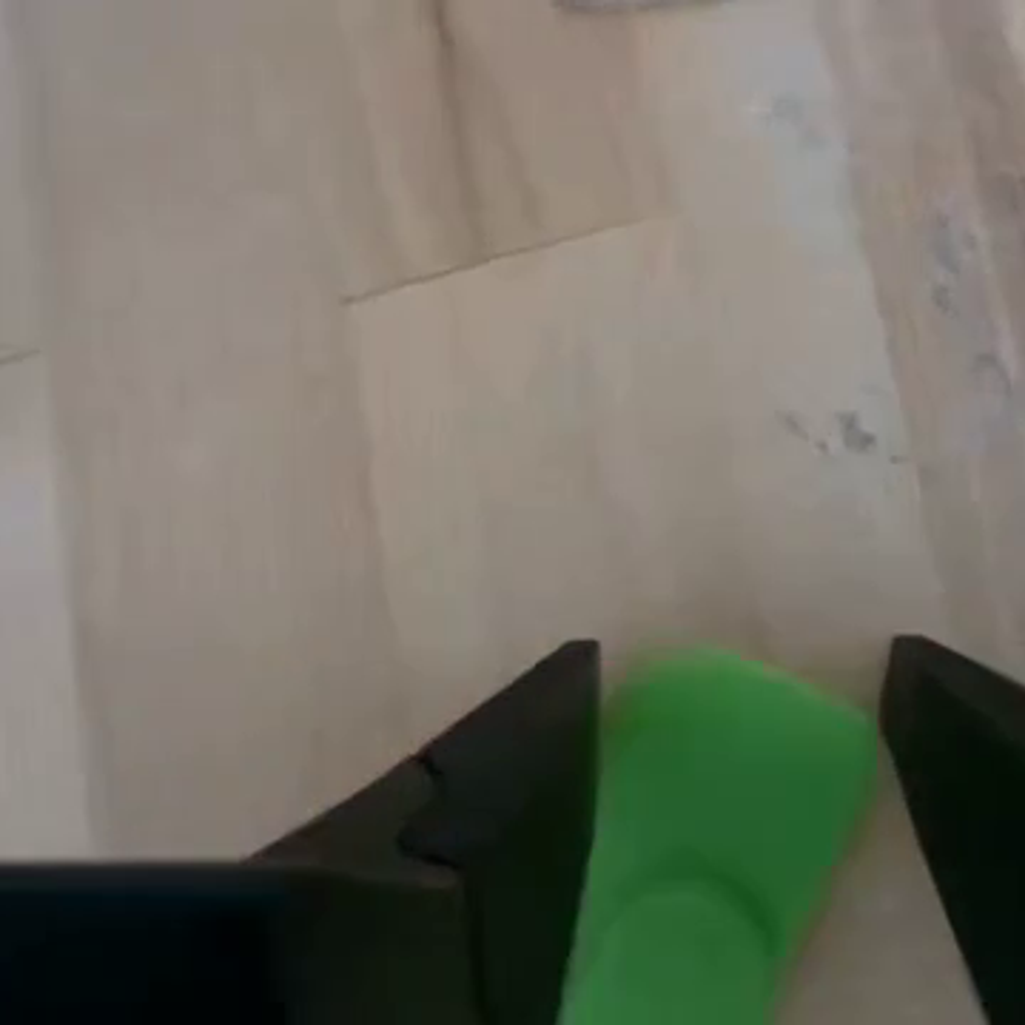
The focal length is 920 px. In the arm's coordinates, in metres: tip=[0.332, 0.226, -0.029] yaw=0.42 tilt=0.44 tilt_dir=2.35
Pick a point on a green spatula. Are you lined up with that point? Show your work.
Green spatula: at (736, 753)
Going straight down, the gripper lands at: (742, 672)
Gap right in the image ≈ 0.000 m
Gap up in the image ≈ -0.007 m
Image right, in the arm's axes = (cos(yaw), sin(yaw)) = (cos(0.42), sin(0.42)) = (0.913, 0.408)
Image up, in the arm's axes = (-sin(yaw), cos(yaw)) = (-0.408, 0.913)
Move = gap right × image right + gap up × image up = 0.000 × (0.913, 0.408) + (-0.007) × (-0.408, 0.913) = (0.003, -0.006) m
New position = tip + move = (0.332, 0.226) + (0.003, -0.006) = (0.335, 0.220) m
Distance to move = √(0.003² + (-0.006)²) = 0.007 m
Lined up (within 0.02 m)? 0.007 < 0.02, so yes
